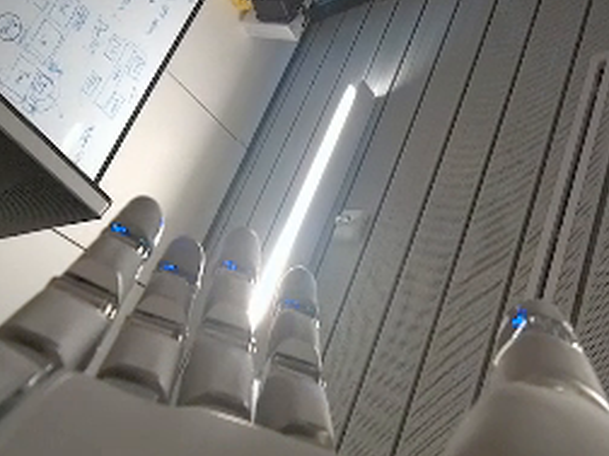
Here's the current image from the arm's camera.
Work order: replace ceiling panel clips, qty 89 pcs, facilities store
Measure the spot at x=472, y=271 to the spot at x=20, y=10, straight line. Spell it out.
one hundred seventy-two centimetres
How far is the spot at x=20, y=10 beyond the spot at x=472, y=271 as seen from the camera? Spell it out.
thirty-two centimetres
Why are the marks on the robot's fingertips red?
They aren't red, the marks on the fingertips are blue.
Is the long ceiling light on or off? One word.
On
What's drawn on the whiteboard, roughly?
Blue hand-drawn sketches and boxes
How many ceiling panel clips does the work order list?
89 pcs
Estimate the depth separation of the spot at x=267, y=22 relative to the spot at x=341, y=269. Spell it out.
seventy-one centimetres
